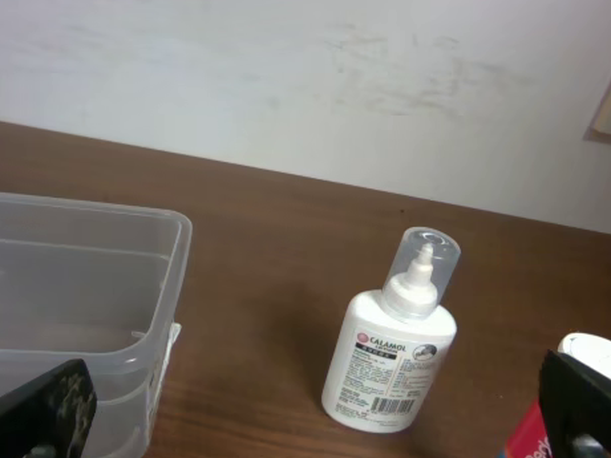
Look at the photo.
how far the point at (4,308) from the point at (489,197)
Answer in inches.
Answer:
23.2 in
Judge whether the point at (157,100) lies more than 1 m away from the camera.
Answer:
no
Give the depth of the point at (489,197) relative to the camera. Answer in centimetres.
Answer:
62.6 cm
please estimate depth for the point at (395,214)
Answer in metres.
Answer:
0.576 m
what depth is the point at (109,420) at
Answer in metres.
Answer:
0.209 m
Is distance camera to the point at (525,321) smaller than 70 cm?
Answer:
yes
